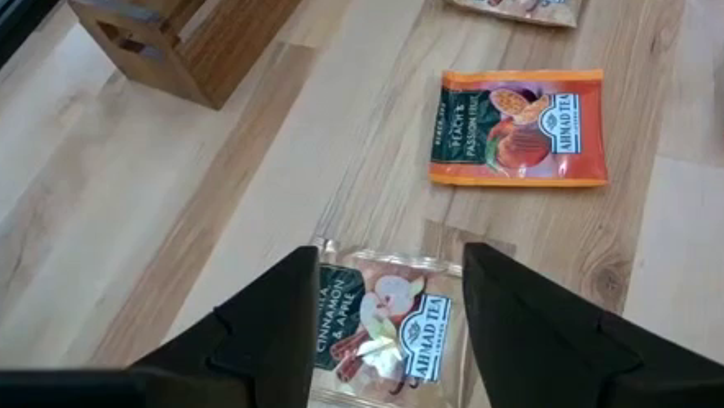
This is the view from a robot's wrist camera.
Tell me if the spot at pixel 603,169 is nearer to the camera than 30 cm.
yes
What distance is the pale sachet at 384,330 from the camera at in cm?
21.3 cm
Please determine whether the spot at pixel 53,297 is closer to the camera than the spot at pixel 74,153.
yes
